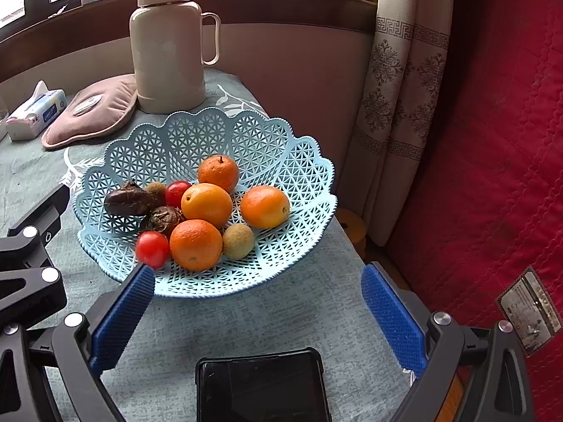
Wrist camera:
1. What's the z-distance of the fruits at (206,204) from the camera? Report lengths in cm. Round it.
20 centimetres
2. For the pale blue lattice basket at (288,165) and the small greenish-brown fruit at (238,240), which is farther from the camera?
The pale blue lattice basket
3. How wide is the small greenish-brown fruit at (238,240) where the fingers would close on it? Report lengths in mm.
24 millimetres
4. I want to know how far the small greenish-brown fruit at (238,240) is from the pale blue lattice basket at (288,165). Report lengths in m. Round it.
0.10 metres
